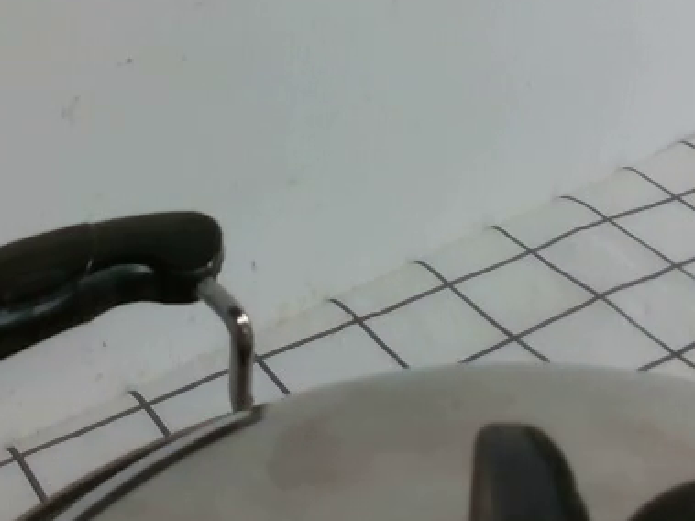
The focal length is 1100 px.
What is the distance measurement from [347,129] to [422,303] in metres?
0.088

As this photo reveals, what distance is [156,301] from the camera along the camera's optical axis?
0.215 meters

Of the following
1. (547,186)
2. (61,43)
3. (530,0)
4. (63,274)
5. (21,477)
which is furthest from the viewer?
(547,186)

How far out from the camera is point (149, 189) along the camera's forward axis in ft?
1.202

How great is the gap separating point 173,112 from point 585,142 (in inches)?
8.90

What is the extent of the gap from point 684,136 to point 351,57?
24.1 cm

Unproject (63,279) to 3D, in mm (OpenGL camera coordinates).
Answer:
(-53, -4, -204)

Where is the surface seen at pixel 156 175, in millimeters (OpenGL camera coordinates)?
(-64, 28, -365)

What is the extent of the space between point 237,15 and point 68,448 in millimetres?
159

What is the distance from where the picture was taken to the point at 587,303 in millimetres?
469

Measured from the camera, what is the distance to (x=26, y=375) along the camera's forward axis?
375 millimetres

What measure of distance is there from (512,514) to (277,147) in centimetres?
31.0

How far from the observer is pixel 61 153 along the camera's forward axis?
33.6 centimetres

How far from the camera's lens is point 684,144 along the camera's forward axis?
57.3 cm

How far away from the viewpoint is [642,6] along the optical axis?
0.482m

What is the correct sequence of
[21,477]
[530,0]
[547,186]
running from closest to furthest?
1. [21,477]
2. [530,0]
3. [547,186]

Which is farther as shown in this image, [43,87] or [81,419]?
[81,419]

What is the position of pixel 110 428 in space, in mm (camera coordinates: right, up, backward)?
(-84, -60, -391)

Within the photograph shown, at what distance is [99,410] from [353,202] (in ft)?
0.412

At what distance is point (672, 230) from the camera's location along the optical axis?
0.517m

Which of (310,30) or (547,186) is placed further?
(547,186)

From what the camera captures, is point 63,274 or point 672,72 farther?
point 672,72

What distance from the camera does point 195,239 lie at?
0.712 ft
